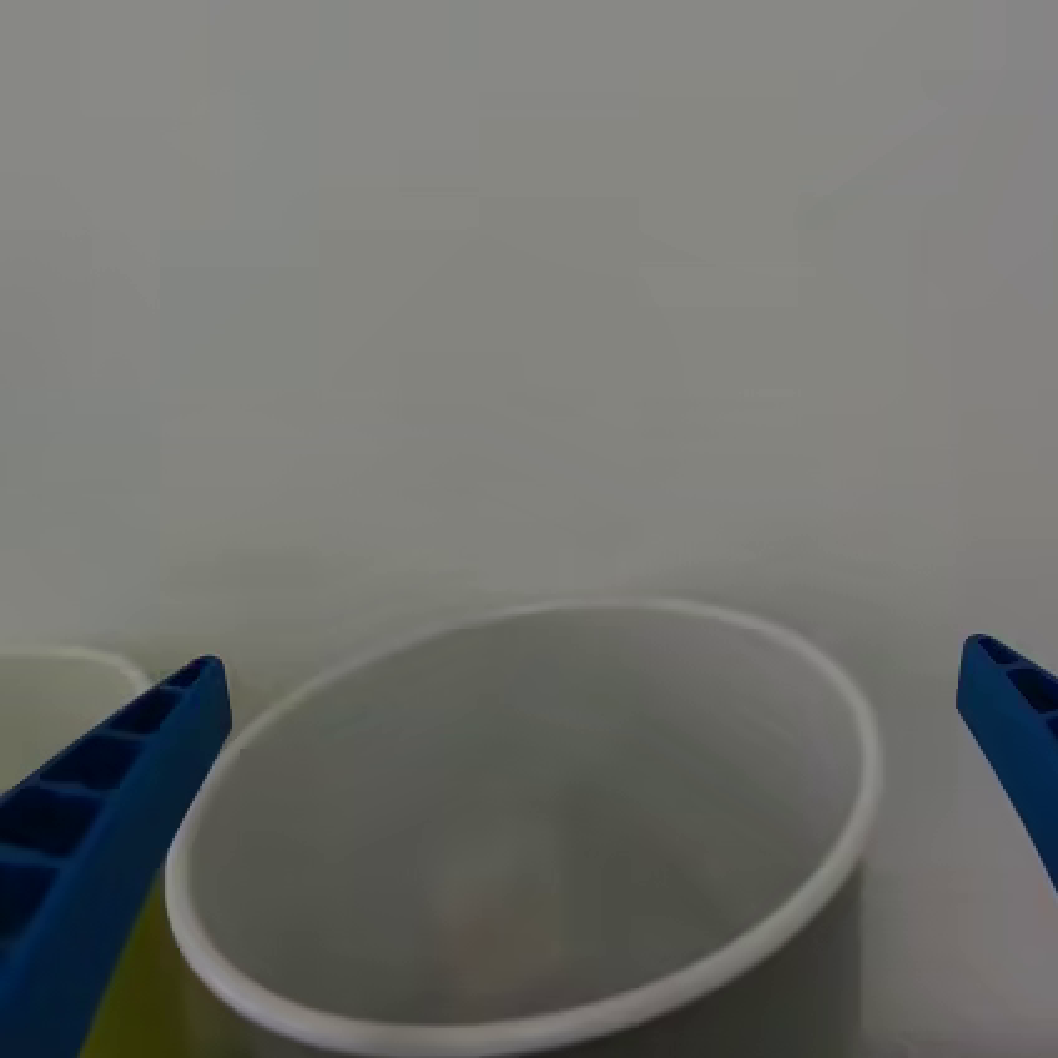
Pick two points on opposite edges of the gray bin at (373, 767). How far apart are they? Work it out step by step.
True size ≈ 18.0 cm
Edge pixels: (168, 893), (859, 893)
Size in the image = 859 − 168 = 691 px
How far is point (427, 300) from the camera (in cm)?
36.0
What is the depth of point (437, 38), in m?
0.339
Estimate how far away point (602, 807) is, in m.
0.380
